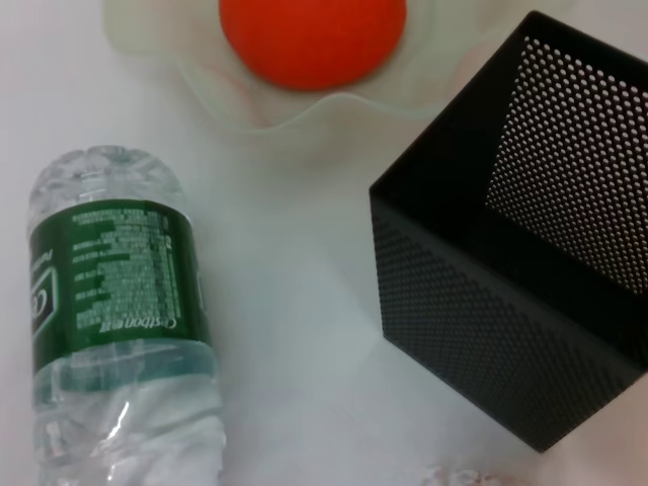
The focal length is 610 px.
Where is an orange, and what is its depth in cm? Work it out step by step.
Position in the image: (302, 45)
Edge pixels: (231, 45), (396, 45)
Apparent size = 396 - 231 = 165 px
Physical size: about 7.7 cm
Distance from the camera = focal length * physical size / apparent size = 610 * 7.7 / 165 = 28.5 cm
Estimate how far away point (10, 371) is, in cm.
25.5
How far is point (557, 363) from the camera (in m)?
0.146
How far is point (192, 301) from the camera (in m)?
0.219
